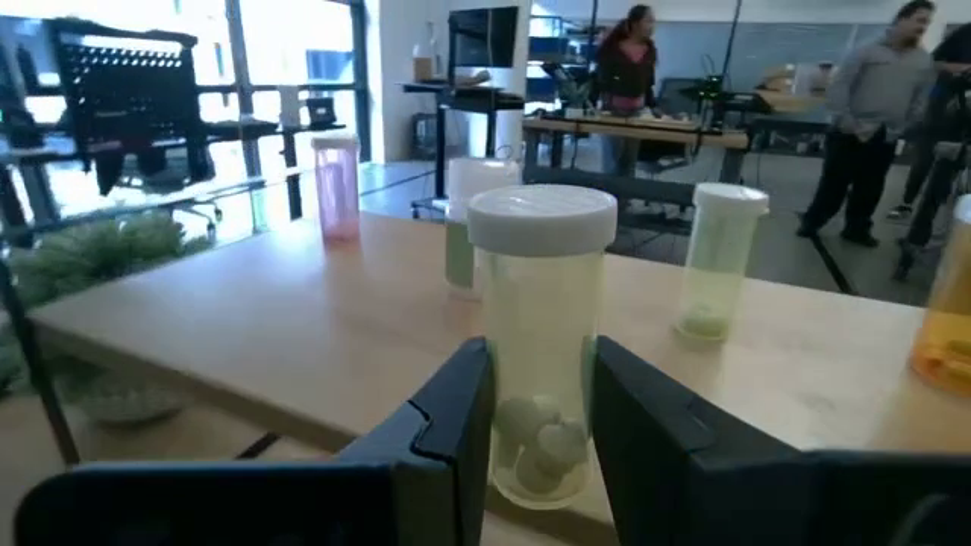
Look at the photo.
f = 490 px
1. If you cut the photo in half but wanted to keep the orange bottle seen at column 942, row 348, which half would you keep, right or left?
Right.
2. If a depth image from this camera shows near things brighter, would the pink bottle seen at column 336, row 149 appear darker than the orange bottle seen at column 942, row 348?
Yes.
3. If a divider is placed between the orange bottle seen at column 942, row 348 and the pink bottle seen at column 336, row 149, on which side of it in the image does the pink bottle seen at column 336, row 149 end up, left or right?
Left.
